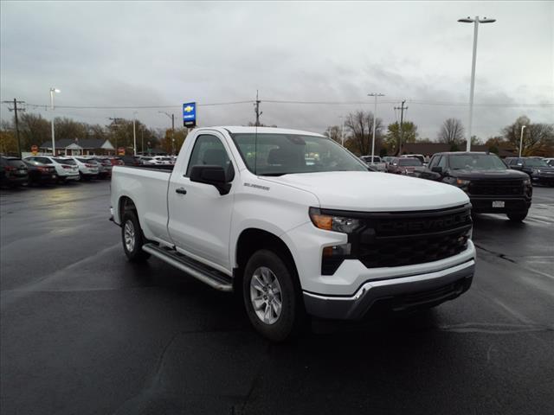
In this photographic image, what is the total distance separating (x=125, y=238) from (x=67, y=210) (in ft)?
27.6

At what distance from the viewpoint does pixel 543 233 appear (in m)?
9.20

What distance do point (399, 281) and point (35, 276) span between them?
5374 millimetres

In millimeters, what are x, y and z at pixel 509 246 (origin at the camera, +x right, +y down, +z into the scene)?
(4459, 756, 7758)

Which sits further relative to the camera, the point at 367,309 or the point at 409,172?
the point at 409,172

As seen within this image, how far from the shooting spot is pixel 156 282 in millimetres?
5598

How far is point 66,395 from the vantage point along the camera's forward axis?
294cm

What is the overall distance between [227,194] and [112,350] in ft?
5.77

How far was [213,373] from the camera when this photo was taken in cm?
322

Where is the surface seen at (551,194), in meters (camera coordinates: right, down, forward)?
(13.91, -0.64, 20.47)

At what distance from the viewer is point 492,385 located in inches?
118

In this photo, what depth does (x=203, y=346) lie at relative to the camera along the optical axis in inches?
145

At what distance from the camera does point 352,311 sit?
2.97 metres

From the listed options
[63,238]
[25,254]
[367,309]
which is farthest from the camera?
[63,238]

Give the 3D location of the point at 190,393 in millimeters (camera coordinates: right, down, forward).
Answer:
(-627, 1359, 2945)

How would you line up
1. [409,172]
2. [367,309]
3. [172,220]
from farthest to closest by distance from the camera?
[409,172] → [172,220] → [367,309]

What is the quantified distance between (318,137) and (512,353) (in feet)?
10.4

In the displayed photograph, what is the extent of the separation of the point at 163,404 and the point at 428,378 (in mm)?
1981

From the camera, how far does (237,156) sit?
163 inches

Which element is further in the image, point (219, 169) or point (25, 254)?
point (25, 254)

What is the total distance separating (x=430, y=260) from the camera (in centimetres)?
333

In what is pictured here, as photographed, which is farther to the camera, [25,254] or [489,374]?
[25,254]

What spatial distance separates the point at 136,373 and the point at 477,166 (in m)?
10.3
